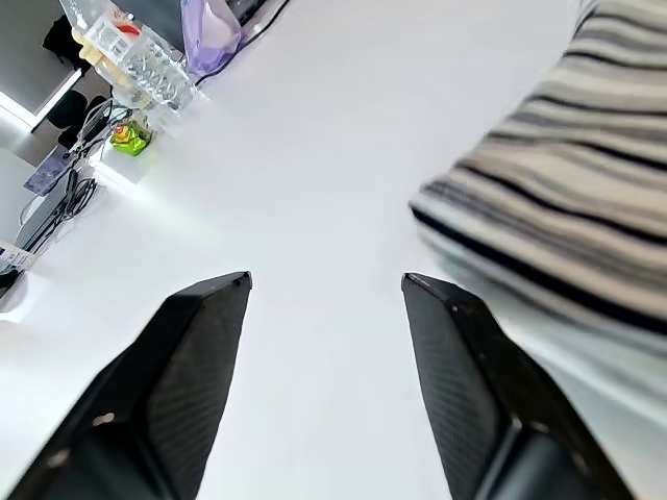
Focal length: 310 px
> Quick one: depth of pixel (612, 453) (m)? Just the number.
0.081
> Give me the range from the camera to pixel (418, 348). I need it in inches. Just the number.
3.6
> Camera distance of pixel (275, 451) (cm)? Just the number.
13.1
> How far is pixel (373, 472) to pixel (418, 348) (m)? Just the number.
0.050
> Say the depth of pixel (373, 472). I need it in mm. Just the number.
106
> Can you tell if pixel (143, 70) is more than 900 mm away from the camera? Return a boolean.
False
